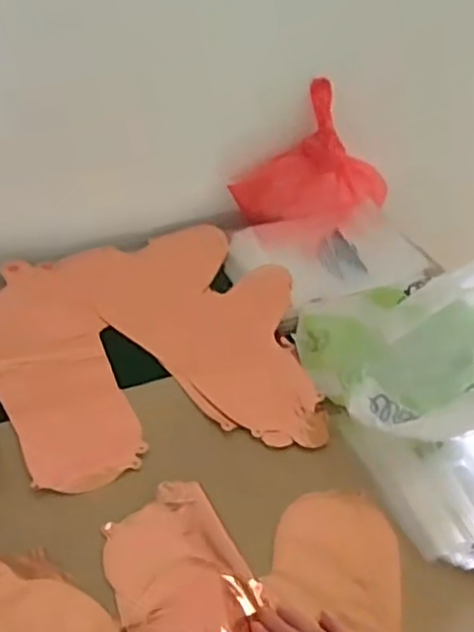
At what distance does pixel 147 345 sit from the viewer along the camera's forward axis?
83.2cm

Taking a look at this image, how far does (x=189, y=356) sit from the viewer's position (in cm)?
80.8

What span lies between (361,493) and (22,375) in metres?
0.429

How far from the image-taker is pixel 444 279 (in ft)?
2.144

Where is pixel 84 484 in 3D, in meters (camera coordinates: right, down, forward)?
(-0.158, 0.176, 0.644)

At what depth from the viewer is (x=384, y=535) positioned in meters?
0.595

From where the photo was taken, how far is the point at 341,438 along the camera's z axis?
2.277 feet

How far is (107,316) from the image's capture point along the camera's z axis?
887mm

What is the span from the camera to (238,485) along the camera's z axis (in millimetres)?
649

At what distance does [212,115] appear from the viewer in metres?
0.990

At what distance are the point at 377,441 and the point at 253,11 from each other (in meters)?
0.612

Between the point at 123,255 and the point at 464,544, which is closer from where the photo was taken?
the point at 464,544

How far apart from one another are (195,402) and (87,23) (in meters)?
0.500

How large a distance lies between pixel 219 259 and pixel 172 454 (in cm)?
36.9

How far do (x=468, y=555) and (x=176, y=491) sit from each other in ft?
0.927

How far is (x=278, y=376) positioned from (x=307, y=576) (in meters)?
0.261

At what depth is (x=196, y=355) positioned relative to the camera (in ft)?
2.650

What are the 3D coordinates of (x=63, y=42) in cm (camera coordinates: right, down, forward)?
(-22.0, -32.9, 90.2)

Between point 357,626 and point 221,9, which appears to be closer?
point 357,626

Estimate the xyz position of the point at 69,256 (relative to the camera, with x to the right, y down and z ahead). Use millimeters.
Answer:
(-245, -77, 975)
